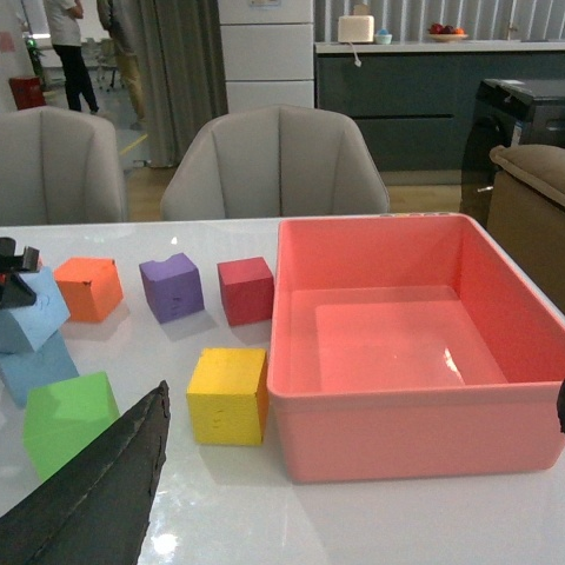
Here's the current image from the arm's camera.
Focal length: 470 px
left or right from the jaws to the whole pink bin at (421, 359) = right
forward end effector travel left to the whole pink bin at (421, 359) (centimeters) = 32.8
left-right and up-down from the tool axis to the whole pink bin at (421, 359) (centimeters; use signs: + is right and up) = [11.6, -25.4]
